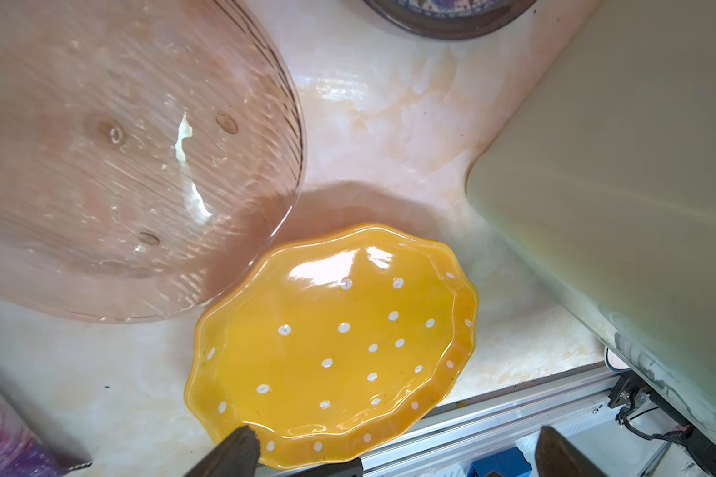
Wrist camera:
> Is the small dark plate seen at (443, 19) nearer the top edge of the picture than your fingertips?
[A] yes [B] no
A
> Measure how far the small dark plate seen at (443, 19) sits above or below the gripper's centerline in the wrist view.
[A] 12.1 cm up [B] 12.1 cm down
A
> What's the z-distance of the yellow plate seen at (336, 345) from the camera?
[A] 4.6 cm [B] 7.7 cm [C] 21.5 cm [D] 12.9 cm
C
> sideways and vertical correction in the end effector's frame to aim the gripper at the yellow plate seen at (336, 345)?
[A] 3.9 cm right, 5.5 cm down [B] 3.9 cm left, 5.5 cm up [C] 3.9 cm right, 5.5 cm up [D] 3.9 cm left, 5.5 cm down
D
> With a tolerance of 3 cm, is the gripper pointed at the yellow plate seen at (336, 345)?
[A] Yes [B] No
B
